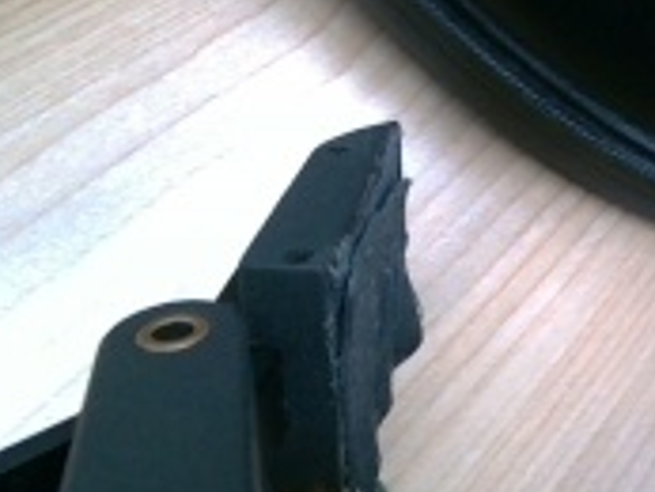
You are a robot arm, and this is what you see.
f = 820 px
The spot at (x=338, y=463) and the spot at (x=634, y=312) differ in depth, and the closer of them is the spot at (x=338, y=463).
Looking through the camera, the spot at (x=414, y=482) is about 13.7 centimetres away.
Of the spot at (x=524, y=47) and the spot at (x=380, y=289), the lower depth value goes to the spot at (x=380, y=289).
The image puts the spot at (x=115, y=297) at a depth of 14.0 centimetres.
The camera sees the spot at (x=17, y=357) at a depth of 13.7 centimetres.
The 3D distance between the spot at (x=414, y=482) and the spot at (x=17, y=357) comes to 6.3 centimetres.
